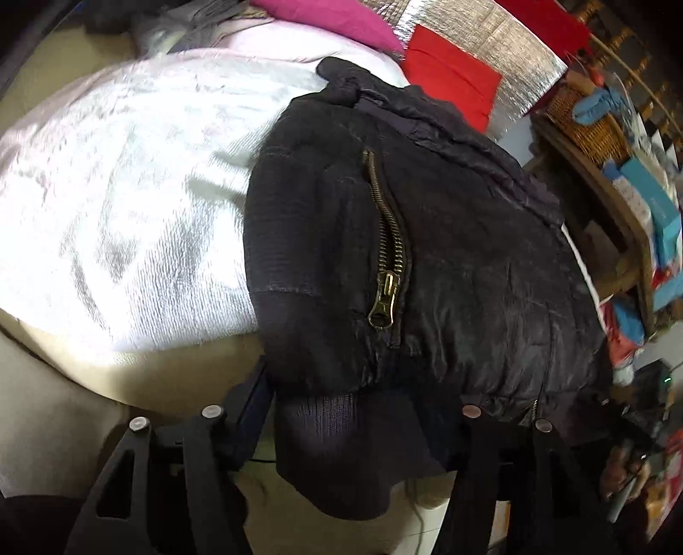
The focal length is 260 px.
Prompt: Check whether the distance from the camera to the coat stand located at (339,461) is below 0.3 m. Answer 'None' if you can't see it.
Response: None

Prompt: Report the depth value at the spot at pixel (315,428). Give it in m.
Response: 0.096 m

Prompt: Compare the spot at pixel (473,103) with the spot at pixel (237,400): which one is closer to the camera?
Response: the spot at pixel (237,400)

Prompt: Point to a brass zipper, then give the depth in m. Answer 'None' if you can't see it.
Response: (389,256), 0.143 m

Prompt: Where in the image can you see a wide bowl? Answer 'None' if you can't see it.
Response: None

